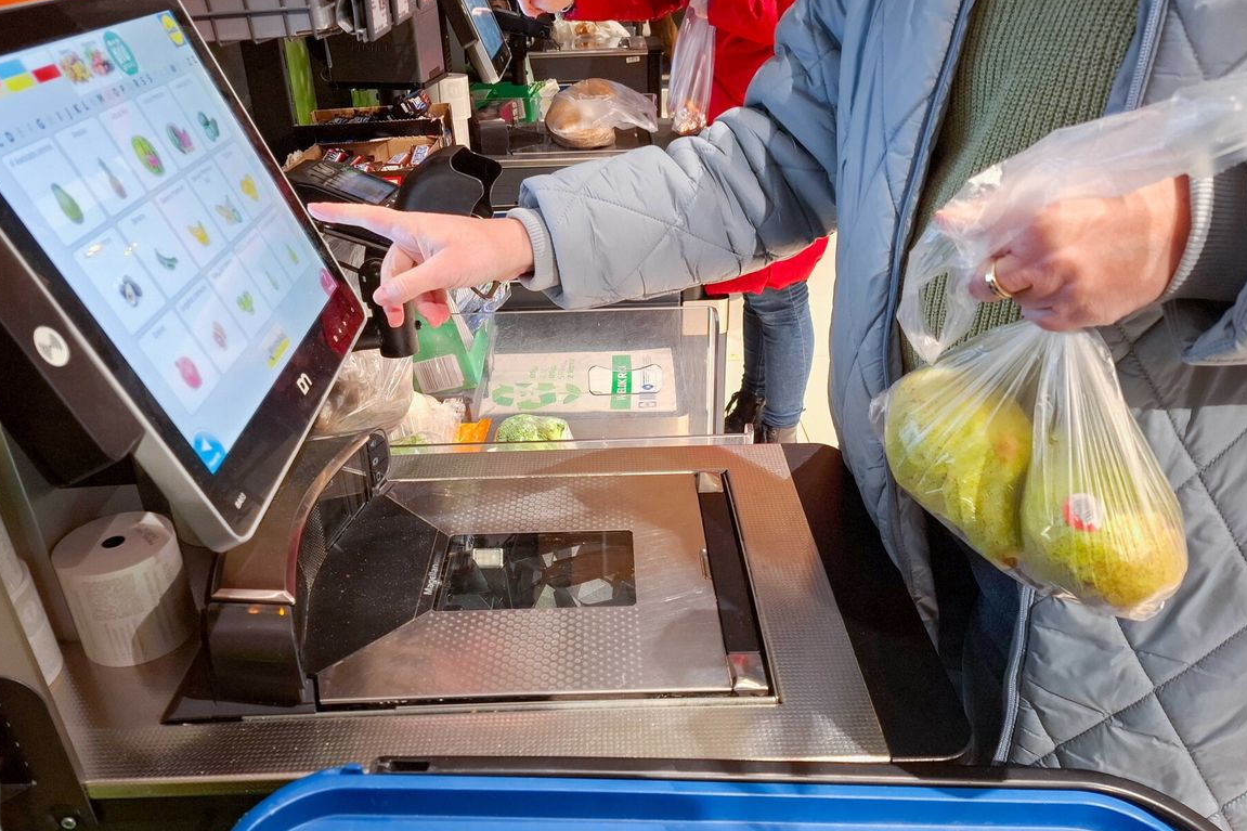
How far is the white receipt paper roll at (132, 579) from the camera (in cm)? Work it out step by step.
Edge pixels: (103, 517), (151, 662)
True size: about 13.0 cm
Size in the image = sqrt((151 - 103)^2 + (662 - 517)^2) = 153 px
Focal length: about 950 px
Distance from the camera = focal length * true size / size in the image = 950 * 13.0 / 153 = 80.7 cm
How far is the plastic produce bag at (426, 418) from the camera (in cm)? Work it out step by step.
Edge pixels: (390, 431), (458, 431)
True size: about 9.6 cm
Size in the image = 458 - 390 = 68 px
Distance from the camera = focal length * true size / size in the image = 950 * 9.6 / 68 = 134.1 cm
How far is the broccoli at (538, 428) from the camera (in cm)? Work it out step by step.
Edge pixels: (495, 431), (570, 428)
True size: about 10.7 cm
Size in the image = sqrt((570 - 495)^2 + (431 - 428)^2) = 75 px
Distance from the camera = focal length * true size / size in the image = 950 * 10.7 / 75 = 135.5 cm
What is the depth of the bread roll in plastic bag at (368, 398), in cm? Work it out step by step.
Edge pixels: (311, 435), (410, 359)
True size: about 15.1 cm
Size in the image = sqrt((410 - 311)^2 + (435 - 359)^2) = 125 px
Distance from the camera = focal length * true size / size in the image = 950 * 15.1 / 125 = 114.8 cm
